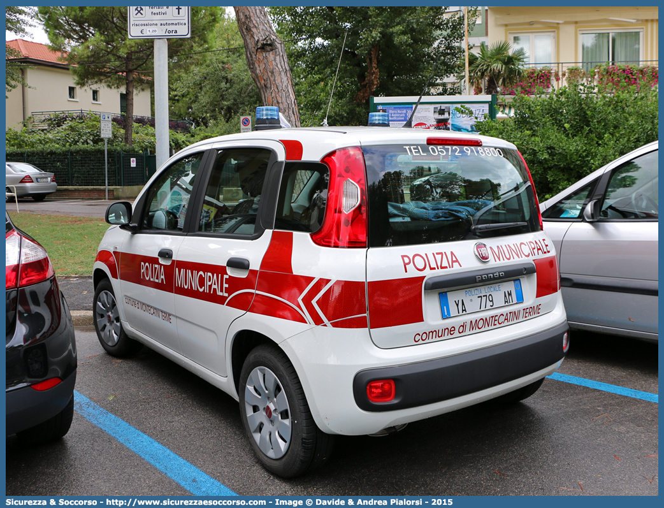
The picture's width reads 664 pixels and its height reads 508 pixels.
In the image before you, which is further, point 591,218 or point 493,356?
point 591,218

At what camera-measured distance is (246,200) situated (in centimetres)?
330

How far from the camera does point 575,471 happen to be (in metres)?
3.00

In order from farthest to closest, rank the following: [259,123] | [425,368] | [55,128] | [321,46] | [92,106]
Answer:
[92,106], [55,128], [321,46], [259,123], [425,368]

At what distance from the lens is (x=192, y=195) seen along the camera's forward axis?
380cm

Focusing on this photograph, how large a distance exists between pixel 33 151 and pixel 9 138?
14.6 feet

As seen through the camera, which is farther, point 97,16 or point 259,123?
point 97,16

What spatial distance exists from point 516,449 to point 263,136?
221cm

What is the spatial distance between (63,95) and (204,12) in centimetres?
1746

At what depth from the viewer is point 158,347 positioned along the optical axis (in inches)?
161

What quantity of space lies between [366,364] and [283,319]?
461mm

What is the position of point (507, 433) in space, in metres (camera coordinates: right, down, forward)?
(1.02, 1.04, 3.47)

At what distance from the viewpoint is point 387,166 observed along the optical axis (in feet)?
9.20

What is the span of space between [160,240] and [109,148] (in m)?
24.9

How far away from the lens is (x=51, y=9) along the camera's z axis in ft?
91.4

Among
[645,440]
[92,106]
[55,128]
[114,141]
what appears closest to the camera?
[645,440]

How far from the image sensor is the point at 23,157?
27.3 m

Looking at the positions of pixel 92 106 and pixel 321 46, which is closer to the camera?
pixel 321 46

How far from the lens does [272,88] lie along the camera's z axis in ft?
26.8

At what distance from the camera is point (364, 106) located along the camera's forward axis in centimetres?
2457

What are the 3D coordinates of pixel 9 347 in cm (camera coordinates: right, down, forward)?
(-143, 41, 265)

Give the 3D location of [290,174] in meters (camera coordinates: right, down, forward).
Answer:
(-0.21, -0.40, 3.03)

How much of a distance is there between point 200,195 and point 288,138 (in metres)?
0.86
